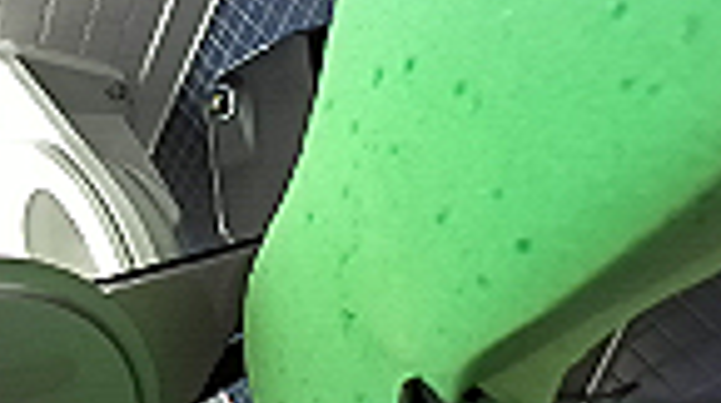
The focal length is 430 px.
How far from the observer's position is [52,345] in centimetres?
15.4

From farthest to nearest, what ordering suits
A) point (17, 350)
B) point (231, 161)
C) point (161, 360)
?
point (231, 161) > point (161, 360) > point (17, 350)

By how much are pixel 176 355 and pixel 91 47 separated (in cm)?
99.1

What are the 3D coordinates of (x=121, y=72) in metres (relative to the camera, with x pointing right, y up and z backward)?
(-0.575, 0.312, -1.044)

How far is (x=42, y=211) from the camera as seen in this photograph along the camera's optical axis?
2.678 ft

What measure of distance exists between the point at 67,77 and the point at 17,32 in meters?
0.116

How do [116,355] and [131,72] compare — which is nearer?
[116,355]

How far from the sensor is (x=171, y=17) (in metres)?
1.031

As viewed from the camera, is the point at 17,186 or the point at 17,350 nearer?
the point at 17,350

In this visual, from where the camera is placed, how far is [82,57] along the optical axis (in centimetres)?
95.5

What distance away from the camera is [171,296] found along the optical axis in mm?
216

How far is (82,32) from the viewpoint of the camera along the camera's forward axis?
0.920 metres

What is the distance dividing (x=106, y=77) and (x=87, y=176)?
415 mm

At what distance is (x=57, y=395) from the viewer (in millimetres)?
156

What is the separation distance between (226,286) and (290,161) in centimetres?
40.9

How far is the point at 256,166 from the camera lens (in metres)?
0.687

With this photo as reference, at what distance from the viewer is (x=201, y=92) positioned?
44.89 inches

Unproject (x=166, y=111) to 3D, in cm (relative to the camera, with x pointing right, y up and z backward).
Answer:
(-54.7, 25.3, -122.6)

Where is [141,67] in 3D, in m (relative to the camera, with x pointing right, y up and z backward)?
(-0.543, 0.333, -1.076)

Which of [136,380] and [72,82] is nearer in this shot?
[136,380]

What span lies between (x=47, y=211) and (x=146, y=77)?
0.442 meters

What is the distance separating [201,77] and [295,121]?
0.635 meters

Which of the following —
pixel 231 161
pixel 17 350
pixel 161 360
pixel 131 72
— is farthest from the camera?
pixel 131 72
